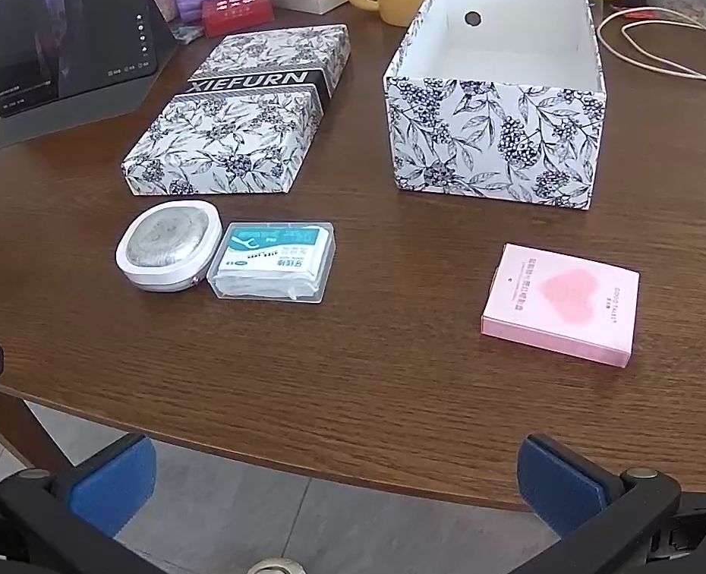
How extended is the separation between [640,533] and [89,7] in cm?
85.2

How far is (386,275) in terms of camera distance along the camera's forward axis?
402 millimetres

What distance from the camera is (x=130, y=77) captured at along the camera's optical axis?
0.716 metres

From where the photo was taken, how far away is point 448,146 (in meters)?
0.413

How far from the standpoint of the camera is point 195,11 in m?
0.831

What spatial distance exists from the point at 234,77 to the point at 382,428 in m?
0.424

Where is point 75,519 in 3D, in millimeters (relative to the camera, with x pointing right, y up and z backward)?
(-39, -33, -68)

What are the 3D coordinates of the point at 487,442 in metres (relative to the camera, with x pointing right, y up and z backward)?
(0.077, -0.087, -0.306)

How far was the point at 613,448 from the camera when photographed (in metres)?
0.289

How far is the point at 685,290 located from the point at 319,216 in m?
0.288

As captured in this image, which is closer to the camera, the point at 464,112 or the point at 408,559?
the point at 464,112

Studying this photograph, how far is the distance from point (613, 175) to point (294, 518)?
0.860 meters

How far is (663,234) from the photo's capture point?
390mm

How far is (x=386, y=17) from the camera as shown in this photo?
704 millimetres

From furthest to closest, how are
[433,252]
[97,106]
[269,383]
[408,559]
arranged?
[408,559] > [97,106] > [433,252] > [269,383]

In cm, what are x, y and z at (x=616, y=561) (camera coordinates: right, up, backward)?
(3.6, -3.6, -6.3)

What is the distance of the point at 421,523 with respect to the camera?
3.214ft

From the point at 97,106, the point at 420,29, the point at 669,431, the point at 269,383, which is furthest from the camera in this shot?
the point at 97,106

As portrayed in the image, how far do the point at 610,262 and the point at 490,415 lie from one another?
155 mm

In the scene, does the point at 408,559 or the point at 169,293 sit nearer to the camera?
the point at 169,293

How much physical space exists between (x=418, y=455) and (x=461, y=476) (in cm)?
2.7

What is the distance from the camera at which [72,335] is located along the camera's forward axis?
407mm

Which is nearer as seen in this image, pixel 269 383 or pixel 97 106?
pixel 269 383
